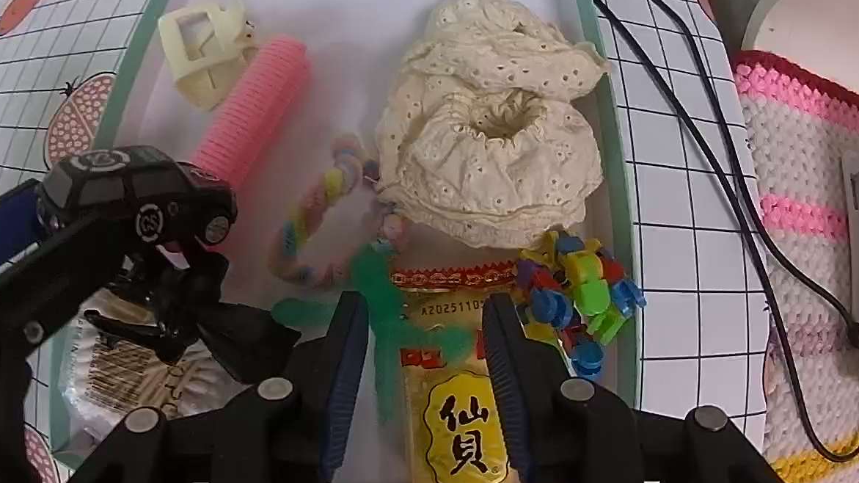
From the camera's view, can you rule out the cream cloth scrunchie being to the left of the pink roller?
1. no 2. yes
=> 2
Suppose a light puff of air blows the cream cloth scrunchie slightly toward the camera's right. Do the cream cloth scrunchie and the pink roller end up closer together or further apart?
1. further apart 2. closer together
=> 1
